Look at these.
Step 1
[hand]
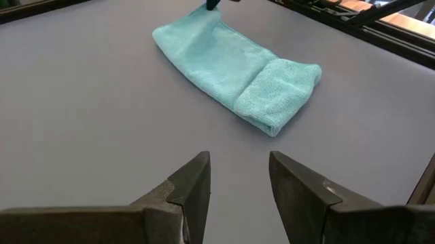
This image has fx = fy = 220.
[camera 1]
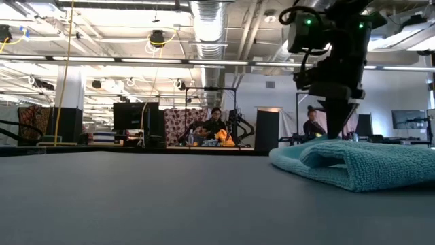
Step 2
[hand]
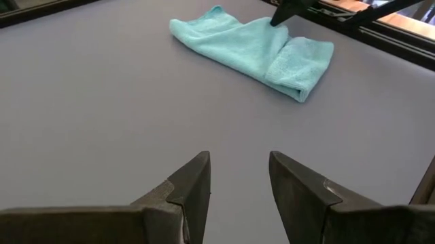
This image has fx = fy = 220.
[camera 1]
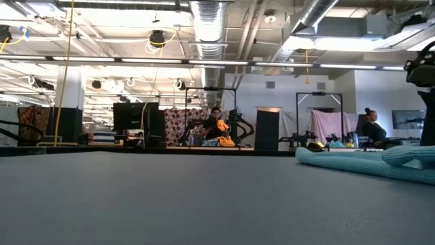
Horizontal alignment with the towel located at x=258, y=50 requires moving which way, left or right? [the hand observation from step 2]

right

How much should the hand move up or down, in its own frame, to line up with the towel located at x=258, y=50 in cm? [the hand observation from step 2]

up: 4.5

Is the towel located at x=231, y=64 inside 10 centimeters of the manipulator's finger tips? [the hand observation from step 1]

No.

